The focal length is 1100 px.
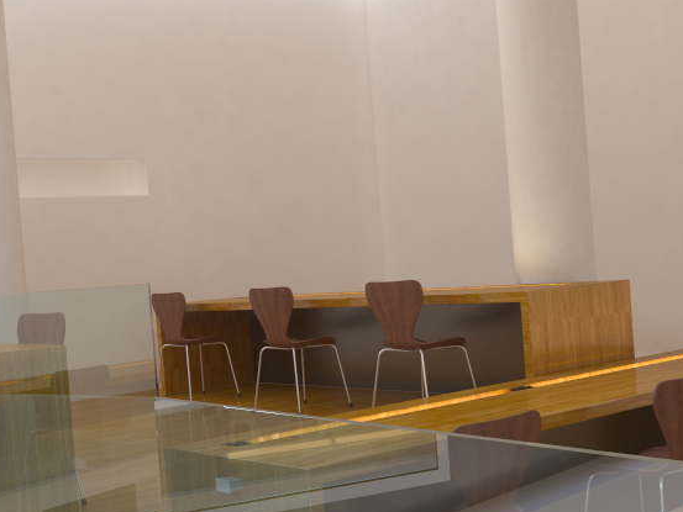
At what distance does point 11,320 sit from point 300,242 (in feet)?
18.1

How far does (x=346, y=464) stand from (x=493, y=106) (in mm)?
5898

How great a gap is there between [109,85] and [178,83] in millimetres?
572

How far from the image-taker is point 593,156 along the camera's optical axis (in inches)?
299

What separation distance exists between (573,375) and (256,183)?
4.18 meters

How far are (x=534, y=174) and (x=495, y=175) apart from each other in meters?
2.49

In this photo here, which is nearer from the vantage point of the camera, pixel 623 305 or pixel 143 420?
pixel 143 420

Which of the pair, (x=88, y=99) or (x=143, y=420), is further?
(x=88, y=99)

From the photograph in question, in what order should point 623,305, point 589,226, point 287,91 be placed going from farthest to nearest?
point 287,91 > point 589,226 > point 623,305

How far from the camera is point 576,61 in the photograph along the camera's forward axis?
19.2ft

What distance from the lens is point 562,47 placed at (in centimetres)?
579

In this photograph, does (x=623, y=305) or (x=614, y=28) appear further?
(x=614, y=28)

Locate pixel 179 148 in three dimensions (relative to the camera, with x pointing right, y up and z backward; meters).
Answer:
(-1.18, 0.78, -8.01)

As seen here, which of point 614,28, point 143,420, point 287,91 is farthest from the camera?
point 287,91

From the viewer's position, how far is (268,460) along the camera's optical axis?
3.01m

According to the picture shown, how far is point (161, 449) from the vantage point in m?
3.55

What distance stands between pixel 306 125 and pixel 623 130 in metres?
2.58

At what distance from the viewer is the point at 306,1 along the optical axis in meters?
8.87

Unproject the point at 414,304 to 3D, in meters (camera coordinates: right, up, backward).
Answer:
(0.34, -0.22, -5.09)

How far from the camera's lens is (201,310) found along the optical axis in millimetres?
6834

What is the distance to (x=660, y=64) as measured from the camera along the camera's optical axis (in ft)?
23.5

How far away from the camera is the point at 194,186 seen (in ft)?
26.5

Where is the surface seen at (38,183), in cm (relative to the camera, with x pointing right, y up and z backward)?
(-208, 50, -751)
